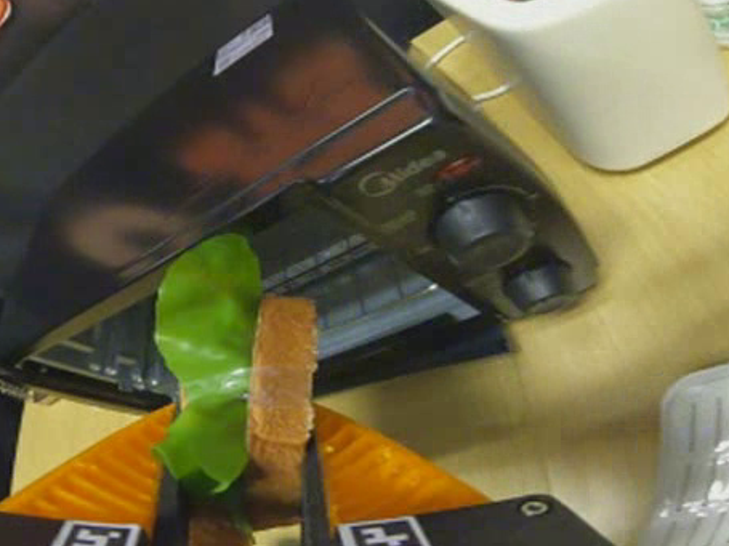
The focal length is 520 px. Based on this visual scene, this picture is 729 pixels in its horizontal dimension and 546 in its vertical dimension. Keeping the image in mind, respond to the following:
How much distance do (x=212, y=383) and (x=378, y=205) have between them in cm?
8.4

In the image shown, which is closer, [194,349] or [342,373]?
[194,349]

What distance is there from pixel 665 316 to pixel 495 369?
107 mm

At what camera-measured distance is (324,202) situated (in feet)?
0.54

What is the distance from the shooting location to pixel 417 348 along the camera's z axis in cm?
31.6

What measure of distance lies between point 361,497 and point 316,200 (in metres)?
0.10

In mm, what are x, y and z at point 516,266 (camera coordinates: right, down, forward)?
(68, -2, 228)

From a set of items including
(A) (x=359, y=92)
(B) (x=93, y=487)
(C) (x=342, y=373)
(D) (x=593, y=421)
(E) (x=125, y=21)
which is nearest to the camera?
(B) (x=93, y=487)

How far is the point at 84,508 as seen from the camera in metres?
0.08

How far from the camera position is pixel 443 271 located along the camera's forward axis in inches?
8.45

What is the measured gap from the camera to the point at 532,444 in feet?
0.87

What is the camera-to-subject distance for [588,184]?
0.32 metres

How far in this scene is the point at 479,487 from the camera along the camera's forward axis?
0.27 m

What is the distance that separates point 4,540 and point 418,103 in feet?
0.52

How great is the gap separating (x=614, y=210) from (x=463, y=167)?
182mm

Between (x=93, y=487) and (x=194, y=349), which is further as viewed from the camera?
(x=194, y=349)

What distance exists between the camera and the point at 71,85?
1.948 feet

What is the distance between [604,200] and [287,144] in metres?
0.21

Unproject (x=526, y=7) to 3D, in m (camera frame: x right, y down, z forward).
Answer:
(0.086, -0.141, 0.214)

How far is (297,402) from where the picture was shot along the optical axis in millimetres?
118

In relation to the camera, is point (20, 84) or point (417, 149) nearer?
point (417, 149)

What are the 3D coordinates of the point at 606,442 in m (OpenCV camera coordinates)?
(0.130, 0.101, 0.240)

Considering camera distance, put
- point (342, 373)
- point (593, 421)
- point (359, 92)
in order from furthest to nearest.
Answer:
1. point (342, 373)
2. point (593, 421)
3. point (359, 92)
